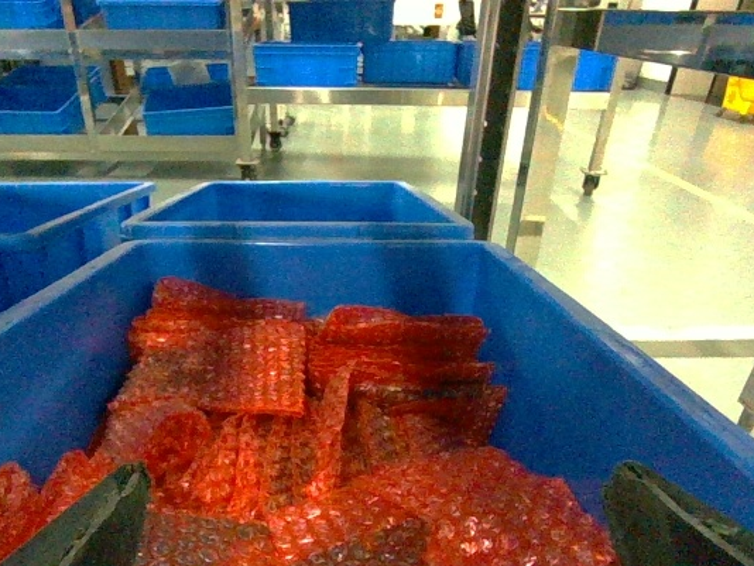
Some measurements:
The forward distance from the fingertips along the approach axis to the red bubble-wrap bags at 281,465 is 0.18 metres.
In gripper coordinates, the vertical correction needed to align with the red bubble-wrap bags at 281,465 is 0.16 metres down.
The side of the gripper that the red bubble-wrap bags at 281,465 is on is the left.
